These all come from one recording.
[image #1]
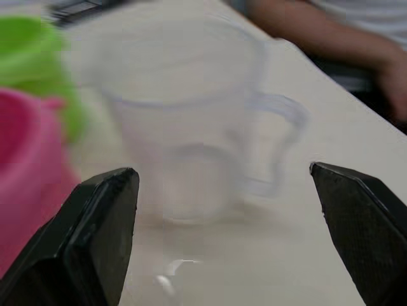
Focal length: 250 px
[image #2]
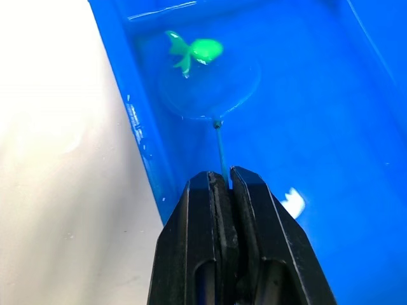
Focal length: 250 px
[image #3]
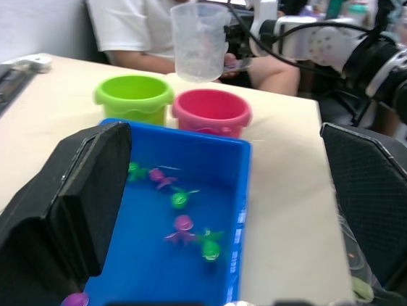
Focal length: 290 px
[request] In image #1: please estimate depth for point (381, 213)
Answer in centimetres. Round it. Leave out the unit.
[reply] 6
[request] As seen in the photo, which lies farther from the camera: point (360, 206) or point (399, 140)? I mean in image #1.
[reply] point (399, 140)
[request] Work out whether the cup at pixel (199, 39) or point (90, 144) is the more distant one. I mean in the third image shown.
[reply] cup at pixel (199, 39)
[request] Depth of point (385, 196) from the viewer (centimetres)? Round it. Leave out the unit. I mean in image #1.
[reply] 7
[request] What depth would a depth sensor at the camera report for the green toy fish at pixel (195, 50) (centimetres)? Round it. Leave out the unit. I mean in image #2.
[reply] 17
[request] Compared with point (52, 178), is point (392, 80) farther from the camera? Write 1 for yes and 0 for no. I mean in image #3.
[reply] 1
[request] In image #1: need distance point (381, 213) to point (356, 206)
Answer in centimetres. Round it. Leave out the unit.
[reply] 1
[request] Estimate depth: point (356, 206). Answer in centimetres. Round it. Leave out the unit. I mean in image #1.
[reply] 7
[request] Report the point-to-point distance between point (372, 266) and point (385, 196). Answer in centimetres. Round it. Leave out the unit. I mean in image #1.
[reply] 2
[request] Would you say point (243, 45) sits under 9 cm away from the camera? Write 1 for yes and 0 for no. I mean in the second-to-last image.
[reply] 0
